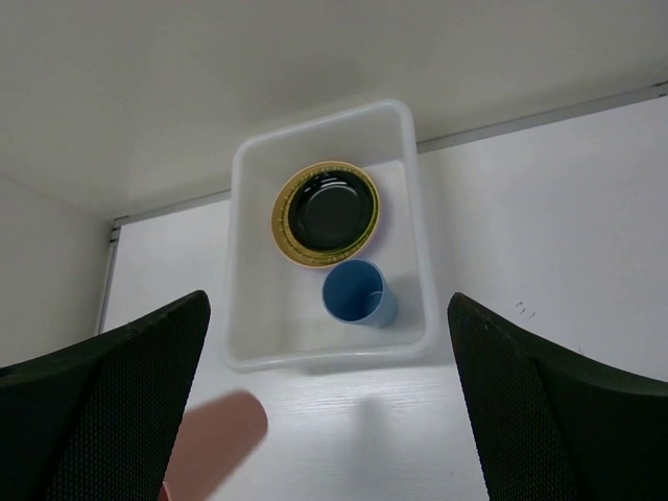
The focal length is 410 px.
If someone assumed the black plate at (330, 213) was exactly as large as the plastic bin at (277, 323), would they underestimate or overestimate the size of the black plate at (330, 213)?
overestimate

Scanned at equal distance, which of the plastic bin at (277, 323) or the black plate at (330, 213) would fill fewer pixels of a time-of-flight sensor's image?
the black plate

